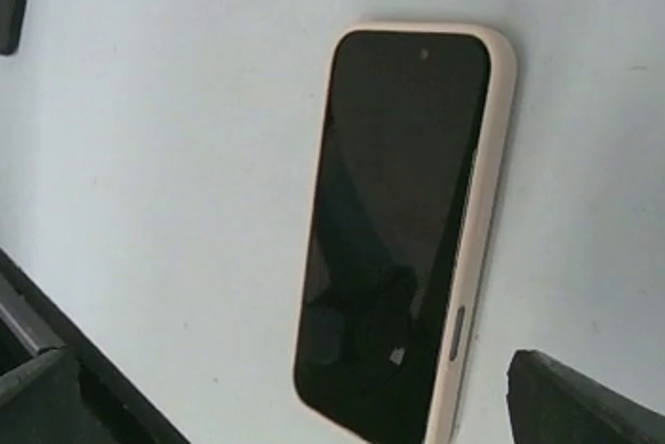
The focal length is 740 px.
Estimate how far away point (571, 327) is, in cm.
21.9
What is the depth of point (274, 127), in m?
0.314
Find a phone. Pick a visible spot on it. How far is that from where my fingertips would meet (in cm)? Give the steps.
Where the fingertips would meet: at (293, 361), depth ~ 14.9 cm
Phone: at (418, 93), depth ~ 24.2 cm
Ahead = object depth - fingertip depth = 24.2 - 14.9 = 9.3 cm
Right of the fingertips ~ 4.0 cm
Down from the fingertips ~ -7.7 cm
Distance = sqrt(ahead**2 + right**2 + down**2) = sqrt(9.3**2 + 4.0**2 + (-7.7)**2) = 12.7 cm
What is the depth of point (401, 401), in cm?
25.7
